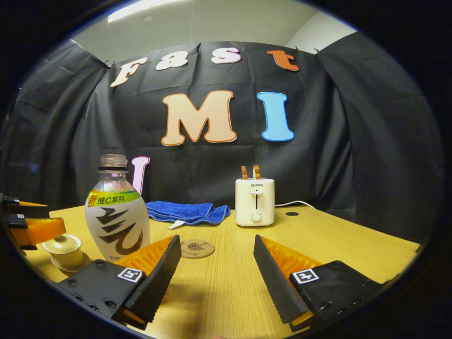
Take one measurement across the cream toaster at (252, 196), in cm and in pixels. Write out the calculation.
Physical span ≈ 9.8 cm
Endpoints: (235, 196), (275, 196)
Span in pixels = 275 − 235 = 40 px
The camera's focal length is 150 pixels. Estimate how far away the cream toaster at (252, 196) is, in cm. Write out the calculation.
Depth = focal length × physical span ÷ span in pixels = 150 × 9.8 ÷ 40 = 36.8 cm
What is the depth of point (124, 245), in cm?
9.0
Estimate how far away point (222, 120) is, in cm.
55.2
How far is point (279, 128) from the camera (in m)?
0.54
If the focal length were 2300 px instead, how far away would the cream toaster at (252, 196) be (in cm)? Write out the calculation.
Depth = focal length × physical span ÷ span in pixels = 2300 × 9.8 ÷ 40 = 563.5 cm
